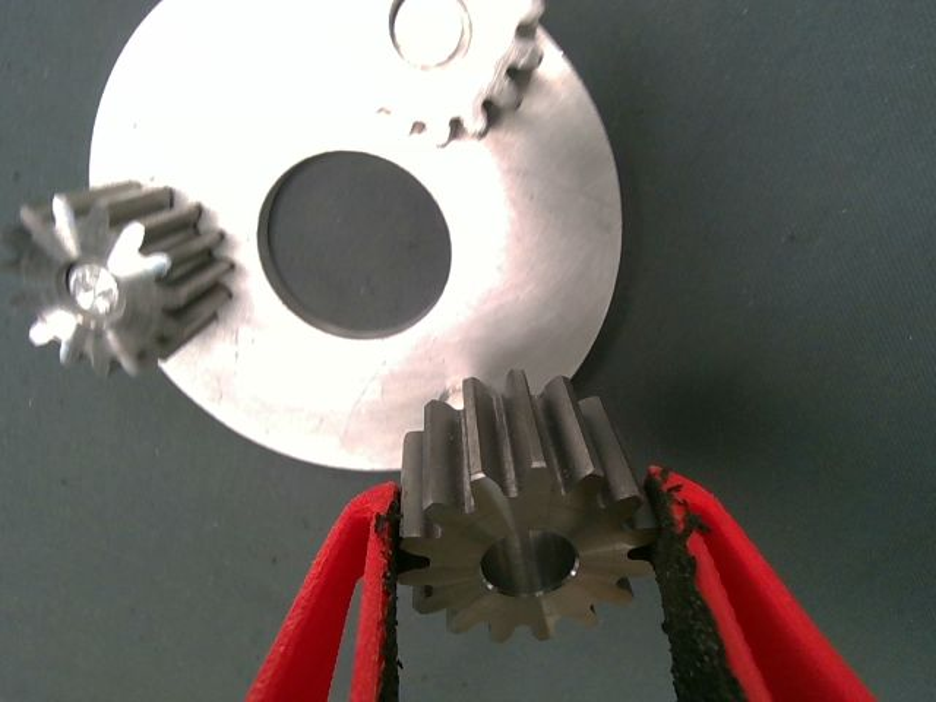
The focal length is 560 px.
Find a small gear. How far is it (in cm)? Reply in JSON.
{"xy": [528, 518], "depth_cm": 8.5}
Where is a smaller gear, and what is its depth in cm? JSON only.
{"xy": [470, 51], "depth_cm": 10.5}
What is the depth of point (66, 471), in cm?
18.1
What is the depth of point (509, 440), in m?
0.09
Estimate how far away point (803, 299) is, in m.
0.16
